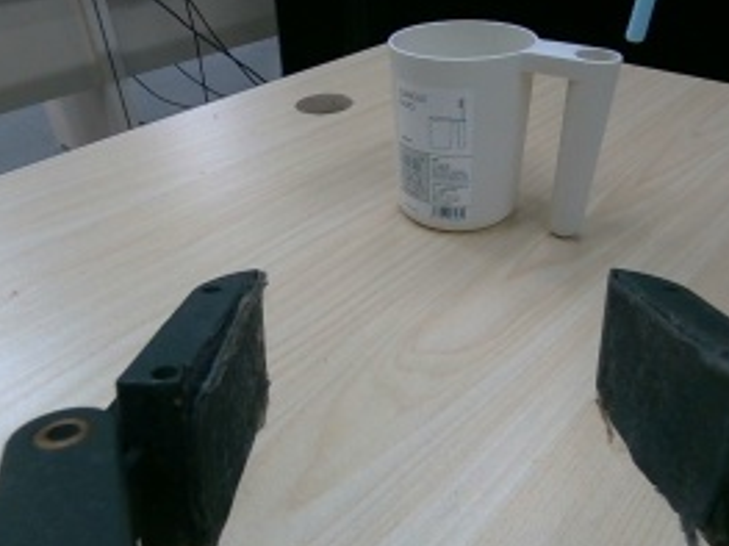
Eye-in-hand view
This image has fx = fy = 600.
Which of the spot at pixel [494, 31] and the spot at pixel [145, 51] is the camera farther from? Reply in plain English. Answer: The spot at pixel [145, 51] is further.
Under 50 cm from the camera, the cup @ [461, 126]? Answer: yes
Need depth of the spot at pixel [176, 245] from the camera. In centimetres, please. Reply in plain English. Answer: Somewhere near 33.9 cm.
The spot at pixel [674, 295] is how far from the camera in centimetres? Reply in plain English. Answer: It's 8.9 cm away.
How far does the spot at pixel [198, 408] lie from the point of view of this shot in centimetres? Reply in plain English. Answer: About 6.9 cm from the camera.
